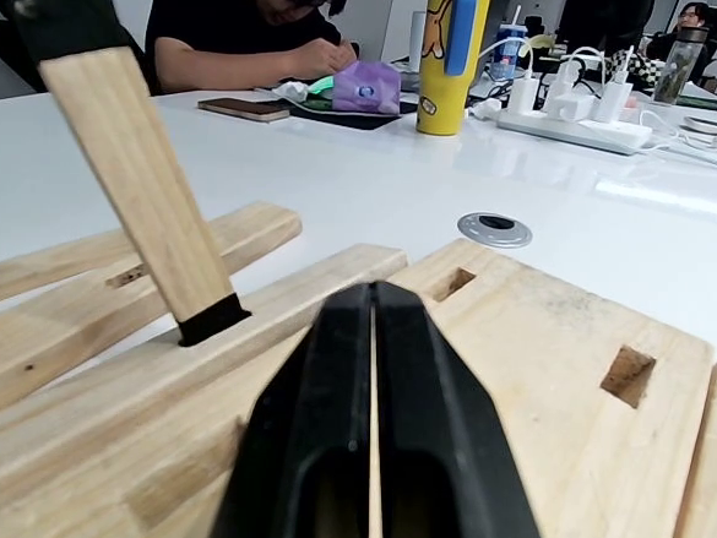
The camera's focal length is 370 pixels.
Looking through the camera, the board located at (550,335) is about 16.3 cm away.
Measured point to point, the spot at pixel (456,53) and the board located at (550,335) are 44.4 cm apart.
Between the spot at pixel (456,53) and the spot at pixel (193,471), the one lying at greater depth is the spot at pixel (456,53).
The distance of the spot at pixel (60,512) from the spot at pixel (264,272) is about 15.4 cm.
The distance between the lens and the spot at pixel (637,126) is 57.3 cm.
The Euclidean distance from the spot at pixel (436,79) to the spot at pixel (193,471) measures 56.8 cm.
